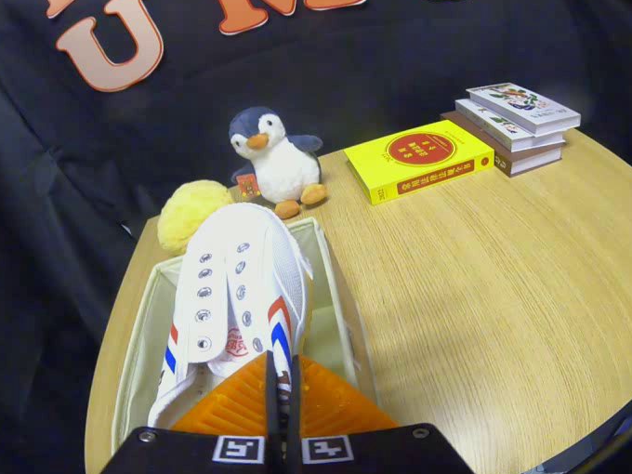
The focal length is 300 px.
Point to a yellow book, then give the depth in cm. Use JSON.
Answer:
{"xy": [430, 159], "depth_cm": 52.1}

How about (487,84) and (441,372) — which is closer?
(441,372)

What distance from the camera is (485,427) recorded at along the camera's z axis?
0.208m

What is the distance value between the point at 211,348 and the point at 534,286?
1.244 ft

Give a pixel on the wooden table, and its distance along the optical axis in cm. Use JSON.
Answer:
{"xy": [513, 294], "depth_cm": 32.0}

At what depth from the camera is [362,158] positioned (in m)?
0.584

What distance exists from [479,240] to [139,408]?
1.545 feet

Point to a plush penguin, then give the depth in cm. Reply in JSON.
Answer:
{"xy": [277, 159], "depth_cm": 51.7}

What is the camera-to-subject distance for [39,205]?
613 millimetres

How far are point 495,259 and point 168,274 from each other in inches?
16.32

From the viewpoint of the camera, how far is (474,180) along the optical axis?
50.4 cm

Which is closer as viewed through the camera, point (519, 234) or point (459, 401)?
point (459, 401)

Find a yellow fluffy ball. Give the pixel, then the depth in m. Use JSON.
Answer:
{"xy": [190, 212], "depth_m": 0.482}

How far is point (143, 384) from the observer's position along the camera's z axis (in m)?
0.206

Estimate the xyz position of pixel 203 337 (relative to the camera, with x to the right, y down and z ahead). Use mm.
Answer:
(-56, 59, 139)

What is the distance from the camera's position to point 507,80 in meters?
0.649

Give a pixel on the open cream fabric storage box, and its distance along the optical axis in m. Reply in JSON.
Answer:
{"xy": [139, 331], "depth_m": 0.238}

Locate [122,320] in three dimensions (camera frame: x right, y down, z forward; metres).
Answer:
(-0.356, 0.183, 0.468)

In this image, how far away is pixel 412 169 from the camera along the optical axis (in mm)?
512

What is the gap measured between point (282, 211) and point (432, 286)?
12.07 inches

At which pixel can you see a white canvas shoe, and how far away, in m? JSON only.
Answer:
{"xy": [235, 284], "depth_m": 0.159}

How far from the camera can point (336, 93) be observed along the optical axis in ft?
2.212
